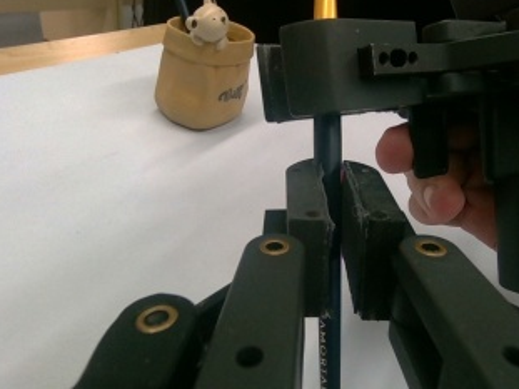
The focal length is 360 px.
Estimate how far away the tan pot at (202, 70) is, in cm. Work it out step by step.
True span ≈ 7.1 cm
Opposite edges: (162, 56), (248, 70)
Span in the image = sqrt((248 - 162)^2 + (70 - 56)^2) = 87 px
Depth = focal length * true span / span in the image = 360 * 7.1 / 87 = 29.4 cm
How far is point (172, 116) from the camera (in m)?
0.311
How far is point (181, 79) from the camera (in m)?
0.293
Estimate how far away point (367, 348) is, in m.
0.193
